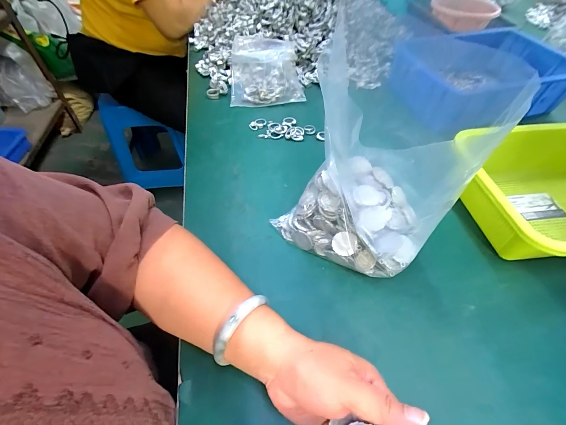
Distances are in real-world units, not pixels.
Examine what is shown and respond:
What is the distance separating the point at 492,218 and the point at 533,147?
18.4cm

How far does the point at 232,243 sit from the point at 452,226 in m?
0.291

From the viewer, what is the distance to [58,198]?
0.201 metres

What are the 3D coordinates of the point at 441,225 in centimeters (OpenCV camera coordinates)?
(21.0, 1.7, 37.2)

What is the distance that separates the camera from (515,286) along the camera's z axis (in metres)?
0.334

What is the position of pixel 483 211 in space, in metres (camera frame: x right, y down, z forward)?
(0.236, -0.001, 0.332)

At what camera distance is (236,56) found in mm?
522

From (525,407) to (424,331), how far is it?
3.79 inches

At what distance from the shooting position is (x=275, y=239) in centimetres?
35.9

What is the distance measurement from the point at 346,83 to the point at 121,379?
625 millimetres

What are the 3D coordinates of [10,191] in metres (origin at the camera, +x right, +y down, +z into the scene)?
(-0.167, -0.012, 0.165)

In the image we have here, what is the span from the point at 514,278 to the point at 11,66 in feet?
6.369

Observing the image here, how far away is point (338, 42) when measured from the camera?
2.032ft

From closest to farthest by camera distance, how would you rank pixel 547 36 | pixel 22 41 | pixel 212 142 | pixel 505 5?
pixel 212 142
pixel 547 36
pixel 505 5
pixel 22 41

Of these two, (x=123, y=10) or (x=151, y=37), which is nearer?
(x=123, y=10)

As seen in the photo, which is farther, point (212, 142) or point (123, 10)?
point (123, 10)

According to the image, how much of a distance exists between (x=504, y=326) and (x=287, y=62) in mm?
536

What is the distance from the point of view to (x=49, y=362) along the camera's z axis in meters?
0.151

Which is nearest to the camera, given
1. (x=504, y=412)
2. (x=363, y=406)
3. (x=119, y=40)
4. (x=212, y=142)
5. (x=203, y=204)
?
(x=363, y=406)

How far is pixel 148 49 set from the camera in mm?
802

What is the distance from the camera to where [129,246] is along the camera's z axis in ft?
0.798

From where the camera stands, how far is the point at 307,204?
13.24 inches

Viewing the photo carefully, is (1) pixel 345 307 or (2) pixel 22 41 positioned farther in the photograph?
(2) pixel 22 41
